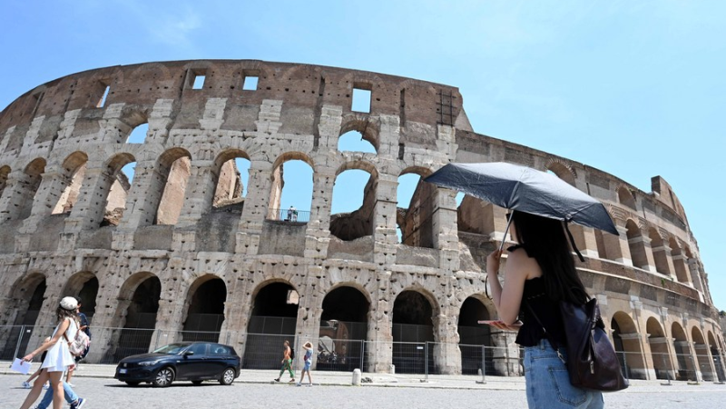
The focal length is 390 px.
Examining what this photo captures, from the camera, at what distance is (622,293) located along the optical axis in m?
17.4

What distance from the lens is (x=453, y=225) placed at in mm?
15672

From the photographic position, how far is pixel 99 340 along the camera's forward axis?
1345 cm

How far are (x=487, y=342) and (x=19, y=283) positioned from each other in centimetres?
1854

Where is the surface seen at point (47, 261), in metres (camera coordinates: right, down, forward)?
(-12.07, 2.17, 14.95)

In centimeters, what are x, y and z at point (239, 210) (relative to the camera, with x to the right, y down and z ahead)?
(-581, 28, 1833)

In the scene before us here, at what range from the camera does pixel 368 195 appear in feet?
67.6

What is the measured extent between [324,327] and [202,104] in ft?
35.8

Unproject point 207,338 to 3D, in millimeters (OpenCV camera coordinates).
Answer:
(-5576, 4796, 13992)

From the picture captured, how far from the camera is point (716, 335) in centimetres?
2223

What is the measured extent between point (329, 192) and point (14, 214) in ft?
46.0

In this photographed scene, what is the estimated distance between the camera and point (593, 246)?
17344 millimetres

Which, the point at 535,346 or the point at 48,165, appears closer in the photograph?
the point at 535,346

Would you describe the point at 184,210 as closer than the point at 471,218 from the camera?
Yes

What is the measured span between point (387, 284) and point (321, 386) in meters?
5.26

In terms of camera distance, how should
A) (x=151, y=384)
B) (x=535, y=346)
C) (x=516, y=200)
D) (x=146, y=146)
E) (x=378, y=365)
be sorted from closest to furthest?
(x=535, y=346) → (x=516, y=200) → (x=151, y=384) → (x=378, y=365) → (x=146, y=146)

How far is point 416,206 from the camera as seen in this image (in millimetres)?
19797

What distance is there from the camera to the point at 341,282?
1420 cm

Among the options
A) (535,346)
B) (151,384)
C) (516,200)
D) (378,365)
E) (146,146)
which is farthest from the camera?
(146,146)

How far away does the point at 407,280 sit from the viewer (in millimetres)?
14547

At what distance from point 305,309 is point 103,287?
7.40 m

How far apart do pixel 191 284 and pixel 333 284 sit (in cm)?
510

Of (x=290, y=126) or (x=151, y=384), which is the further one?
(x=290, y=126)
